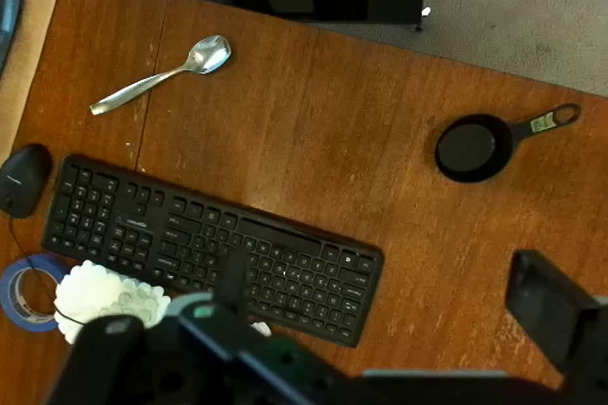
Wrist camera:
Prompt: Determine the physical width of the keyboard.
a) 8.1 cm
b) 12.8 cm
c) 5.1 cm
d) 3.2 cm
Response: b

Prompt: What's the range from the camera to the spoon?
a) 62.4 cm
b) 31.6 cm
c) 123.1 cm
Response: a

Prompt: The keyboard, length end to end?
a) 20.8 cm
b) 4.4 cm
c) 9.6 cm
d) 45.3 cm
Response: d

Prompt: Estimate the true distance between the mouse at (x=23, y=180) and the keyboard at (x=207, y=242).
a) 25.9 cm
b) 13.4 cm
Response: a

